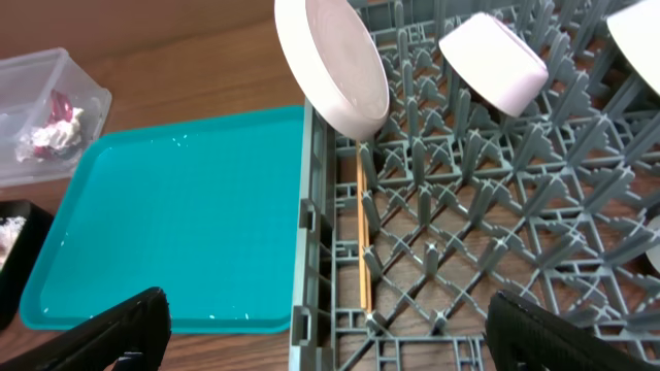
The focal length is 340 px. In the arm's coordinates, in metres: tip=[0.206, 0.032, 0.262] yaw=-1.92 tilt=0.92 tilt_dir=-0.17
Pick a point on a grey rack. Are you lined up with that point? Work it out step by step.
Grey rack: pixel (466, 165)
Going straight down, the gripper lands at: (389, 341)
Error right in the image ≈ 0.096 m
Error up in the image ≈ 0.170 m
Image right, in the arm's axes = (cos(yaw), sin(yaw)) = (cos(-1.92), sin(-1.92)) = (-0.342, -0.940)
Image up, in the arm's axes = (-sin(yaw), cos(yaw)) = (0.940, -0.342)
Move = error right × image right + error up × image up = 0.096 × (-0.342, -0.940) + 0.170 × (0.940, -0.342) = (0.127, -0.148) m
Target = tip + move = (0.206, 0.032) + (0.127, -0.148) = (0.333, -0.116) m
Length of the move = √(0.127² + (-0.148)²) = 0.195 m
Lined up (within 0.02 m)? 0.195 ≥ 0.02, so no
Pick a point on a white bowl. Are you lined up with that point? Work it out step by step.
White bowl: pixel (500, 67)
Going straight down, the gripper lands at: (389, 341)
Error right in the image ≈ 0.130 m
Error up in the image ≈ 0.234 m
Image right, in the arm's axes = (cos(yaw), sin(yaw)) = (cos(-1.92), sin(-1.92)) = (-0.342, -0.940)
Image up, in the arm's axes = (-sin(yaw), cos(yaw)) = (0.940, -0.342)
Move = error right × image right + error up × image up = 0.130 × (-0.342, -0.940) + 0.234 × (0.940, -0.342) = (0.175, -0.202) m
Target = tip + move = (0.206, 0.032) + (0.175, -0.202) = (0.381, -0.170) m
Length of the move = √(0.175² + (-0.202)²) = 0.267 m
Lined up (within 0.02 m)? 0.267 ≥ 0.02, so no
